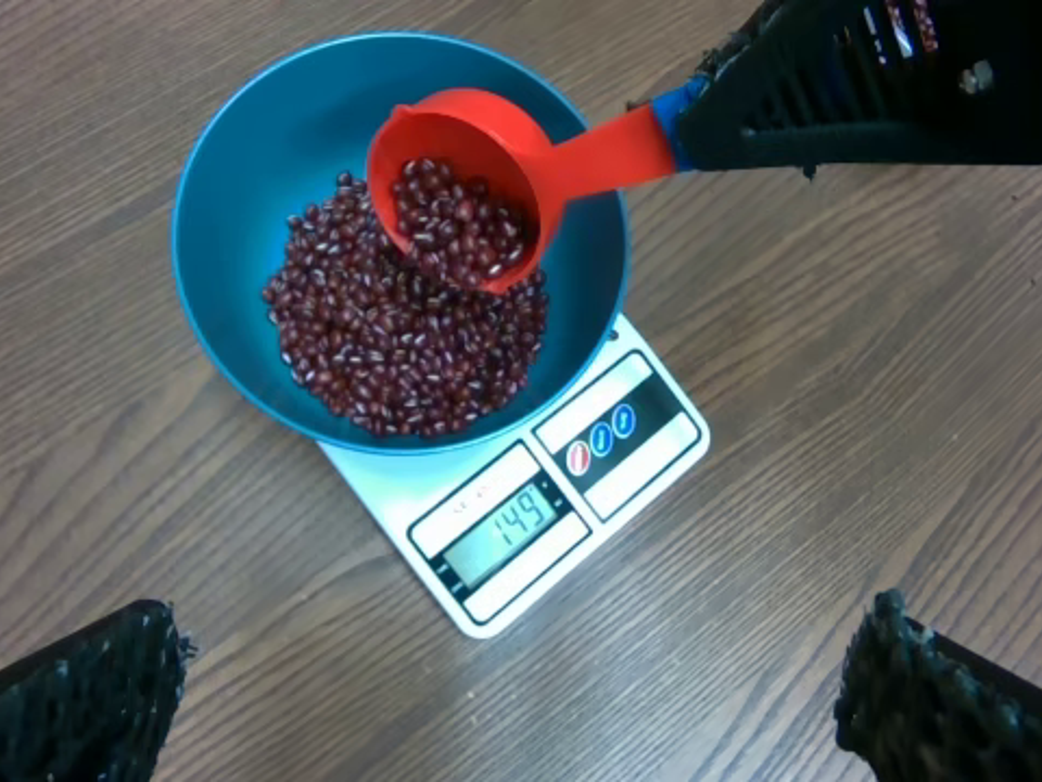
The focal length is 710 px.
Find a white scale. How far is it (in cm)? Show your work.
Position in the image: (502, 509)
Edges: (397, 549), (654, 355)
Apparent span = √((654 − 397)² + (549 − 355)²) = 322 px
Actual span ≈ 15.2 cm
Distance from the camera = focal length × actual span / apparent span = 710 × 15.2 / 322 = 33.5 cm
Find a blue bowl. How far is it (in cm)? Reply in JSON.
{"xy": [289, 133], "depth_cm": 29.2}
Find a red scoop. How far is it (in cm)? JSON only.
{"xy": [467, 129], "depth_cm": 20.8}
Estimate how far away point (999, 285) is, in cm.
40.4
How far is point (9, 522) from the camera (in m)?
0.314
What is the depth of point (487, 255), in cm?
22.9
